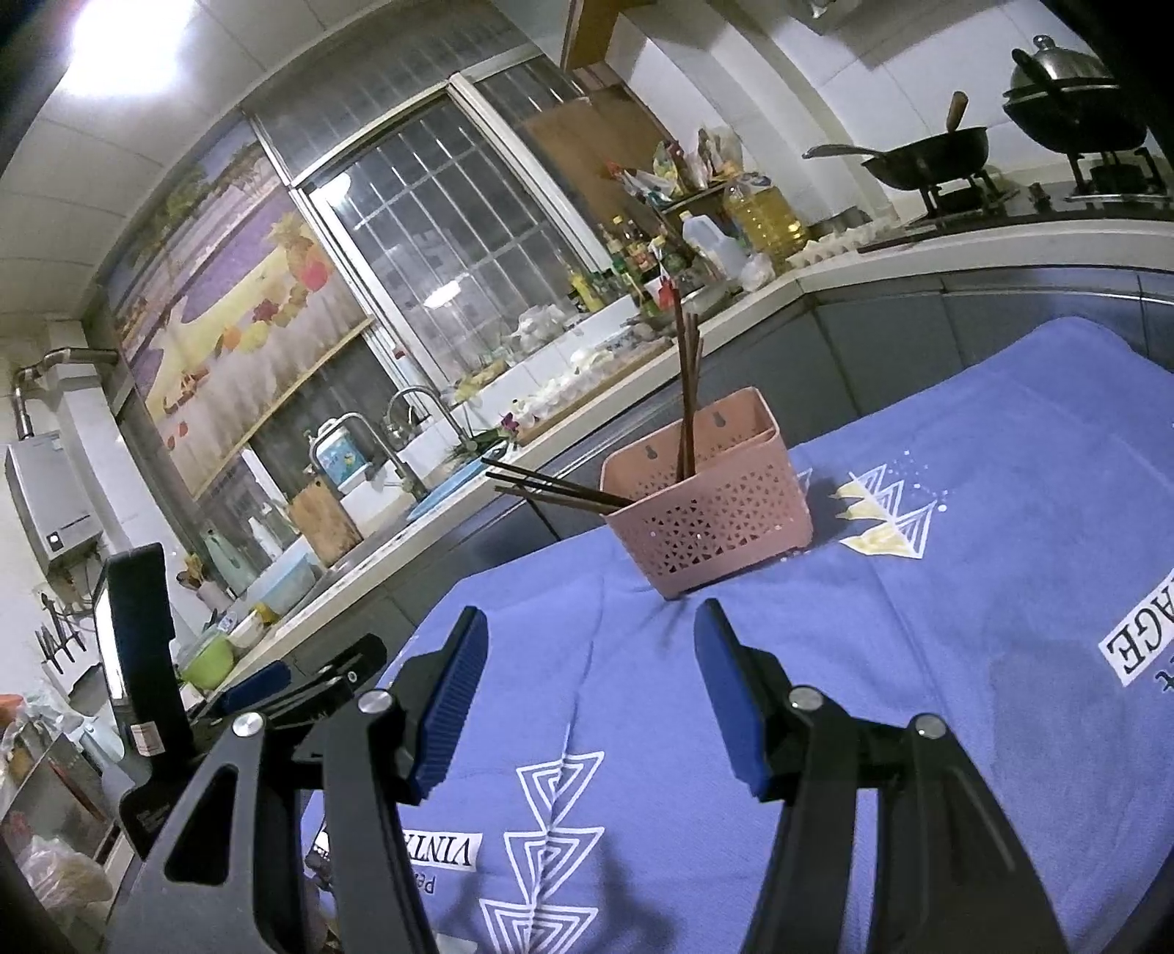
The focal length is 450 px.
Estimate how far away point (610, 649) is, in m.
0.395
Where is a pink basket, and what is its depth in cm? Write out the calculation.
Position in the image: (739, 511)
Endpoints: (613, 529), (789, 461)
Size in the image = sqrt((789 - 613)**2 + (529 - 461)**2) = 189 px
Real size ~ 15.6 cm
Distance from the camera = focal length * real size / size in the image = 450 * 15.6 / 189 = 37.1 cm
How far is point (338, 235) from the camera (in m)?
1.225
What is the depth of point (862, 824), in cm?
15.2
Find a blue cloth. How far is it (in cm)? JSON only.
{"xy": [972, 604], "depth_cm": 20.4}
